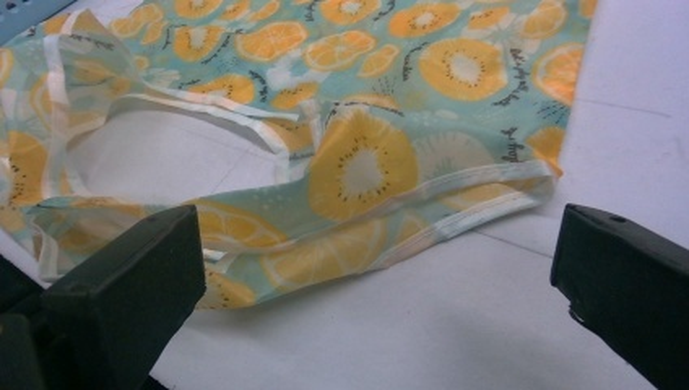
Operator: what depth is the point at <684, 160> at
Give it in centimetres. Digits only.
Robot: 14.8
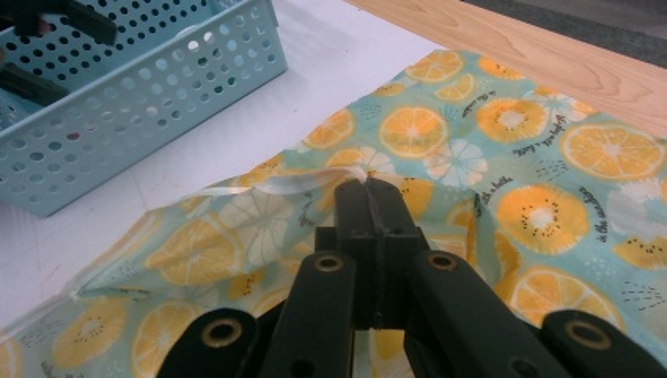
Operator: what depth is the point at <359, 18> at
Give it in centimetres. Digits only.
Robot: 37.8
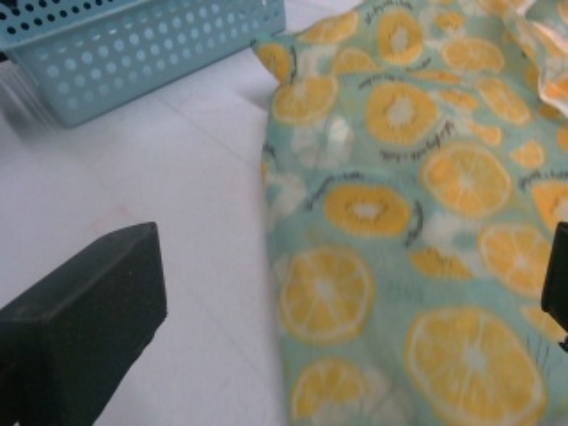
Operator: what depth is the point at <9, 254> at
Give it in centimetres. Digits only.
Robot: 27.8
